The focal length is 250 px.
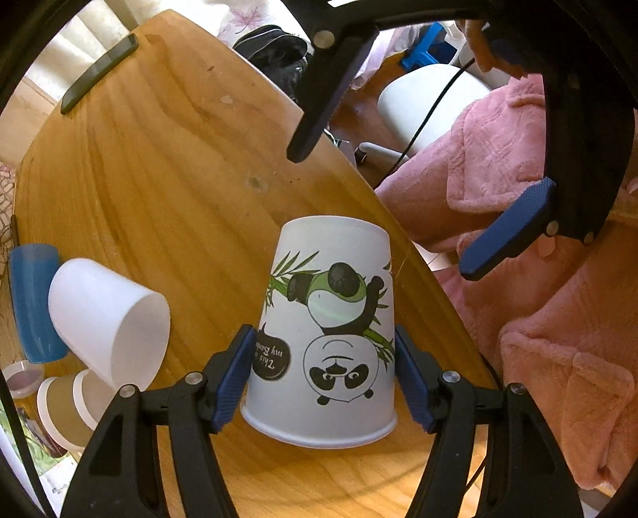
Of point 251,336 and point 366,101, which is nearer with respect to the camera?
point 251,336

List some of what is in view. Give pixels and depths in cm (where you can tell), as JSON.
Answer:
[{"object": "plain white cup", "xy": [107, 318]}, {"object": "wooden table", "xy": [167, 171], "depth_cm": 14.1}, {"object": "panda cup", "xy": [325, 338], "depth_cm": 8.1}]

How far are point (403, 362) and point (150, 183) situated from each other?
19.2 cm

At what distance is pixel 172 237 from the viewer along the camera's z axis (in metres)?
0.138

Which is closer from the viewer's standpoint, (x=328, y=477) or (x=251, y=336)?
(x=251, y=336)

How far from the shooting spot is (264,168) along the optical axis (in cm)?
14.3

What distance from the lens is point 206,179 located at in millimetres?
141

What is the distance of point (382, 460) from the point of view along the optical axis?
0.136m

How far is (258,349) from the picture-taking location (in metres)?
0.094

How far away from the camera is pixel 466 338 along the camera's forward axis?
0.143m

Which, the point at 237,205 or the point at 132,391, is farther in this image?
the point at 237,205

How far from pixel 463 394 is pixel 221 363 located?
0.086m

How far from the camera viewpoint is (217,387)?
0.070 m

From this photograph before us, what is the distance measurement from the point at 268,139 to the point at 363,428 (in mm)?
169

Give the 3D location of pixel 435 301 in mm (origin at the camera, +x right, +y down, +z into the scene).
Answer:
(74, 22, 143)

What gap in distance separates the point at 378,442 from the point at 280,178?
190mm

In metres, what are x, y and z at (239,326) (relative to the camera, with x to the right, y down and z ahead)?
(-0.048, 0.036, 0.138)

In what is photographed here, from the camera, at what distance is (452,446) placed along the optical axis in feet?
0.146
